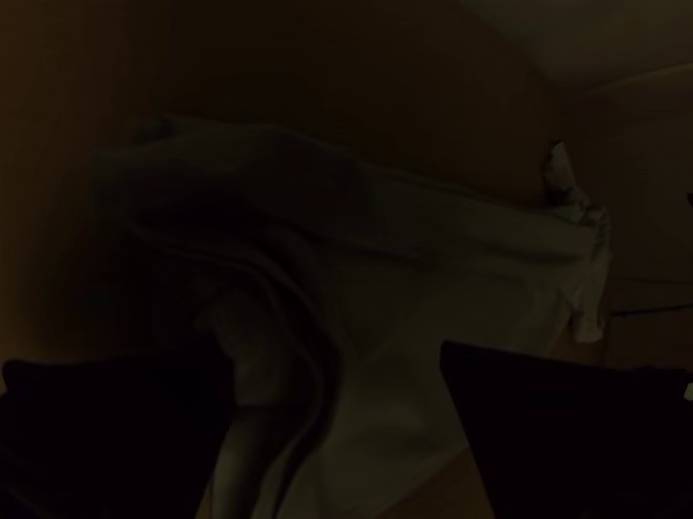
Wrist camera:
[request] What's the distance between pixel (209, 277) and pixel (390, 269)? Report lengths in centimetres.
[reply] Straight line: 8.4 cm.
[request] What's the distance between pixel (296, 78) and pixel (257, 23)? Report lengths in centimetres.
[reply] Straight line: 4.1 cm.
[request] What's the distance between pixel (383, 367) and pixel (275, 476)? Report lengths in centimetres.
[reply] Straight line: 6.9 cm.
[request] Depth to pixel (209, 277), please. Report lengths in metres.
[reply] 0.106 m from the camera.
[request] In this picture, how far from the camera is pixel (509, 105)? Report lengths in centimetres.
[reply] The depth is 33.9 cm.
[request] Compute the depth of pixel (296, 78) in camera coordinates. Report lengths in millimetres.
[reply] Close to 151 mm.
